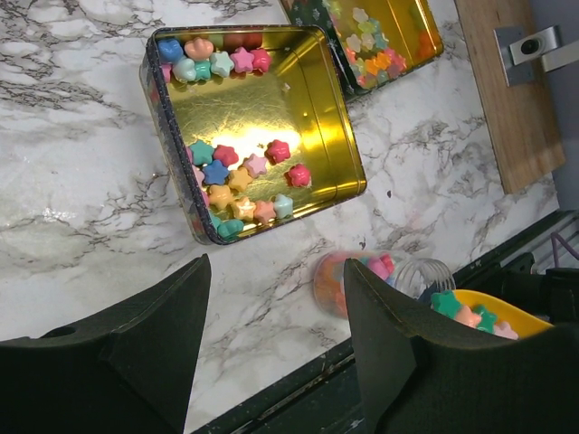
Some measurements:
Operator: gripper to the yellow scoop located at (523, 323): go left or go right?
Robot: right
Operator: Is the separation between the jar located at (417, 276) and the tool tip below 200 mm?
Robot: nope
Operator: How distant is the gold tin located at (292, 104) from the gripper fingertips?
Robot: 268 mm
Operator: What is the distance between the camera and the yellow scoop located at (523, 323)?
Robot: 289 mm
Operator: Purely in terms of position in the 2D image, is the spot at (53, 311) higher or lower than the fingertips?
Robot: lower
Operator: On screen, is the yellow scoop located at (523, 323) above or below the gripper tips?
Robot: below
